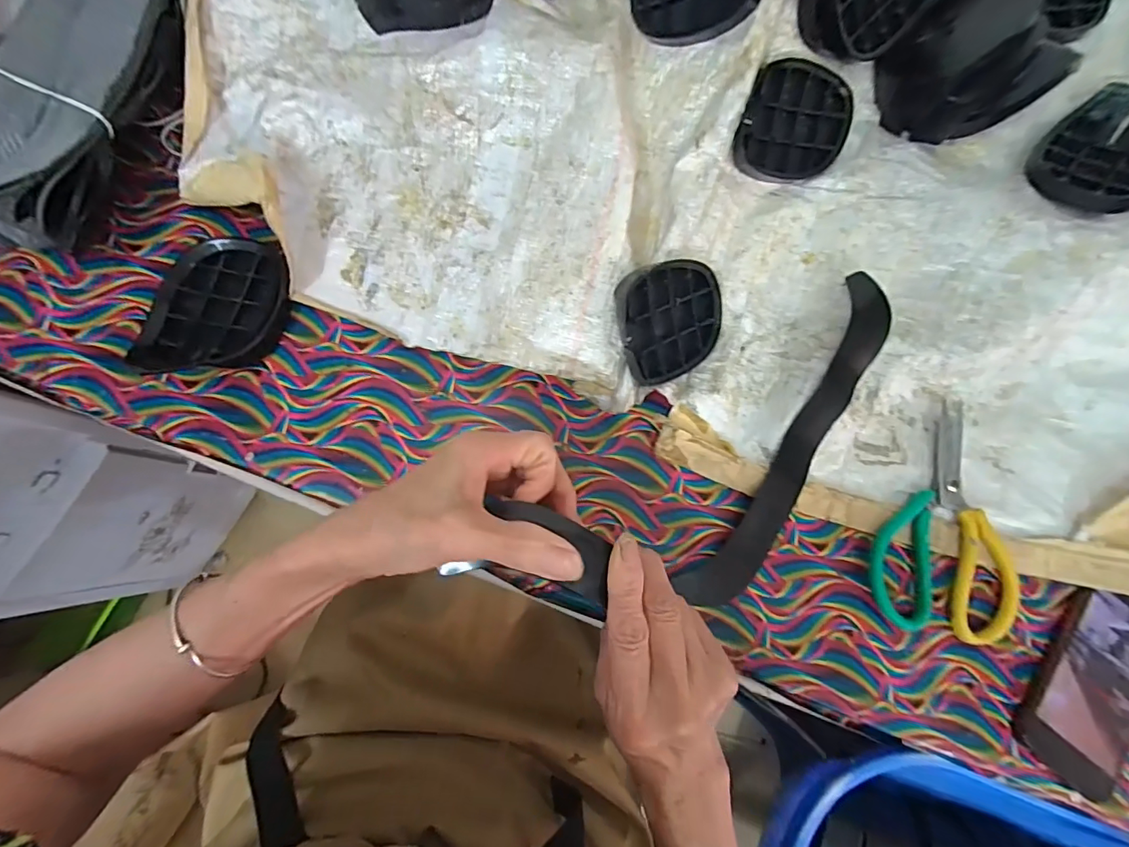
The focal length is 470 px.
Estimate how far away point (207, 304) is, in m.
0.352
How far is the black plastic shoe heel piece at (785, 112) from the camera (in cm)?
40.4
